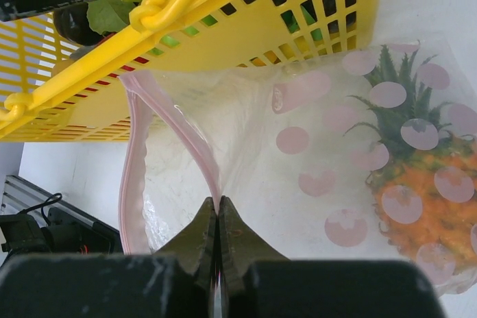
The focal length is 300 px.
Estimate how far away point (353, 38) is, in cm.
29.1
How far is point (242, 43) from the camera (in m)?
0.243
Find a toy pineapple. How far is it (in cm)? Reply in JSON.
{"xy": [437, 186], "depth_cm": 23.9}
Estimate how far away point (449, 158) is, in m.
0.245
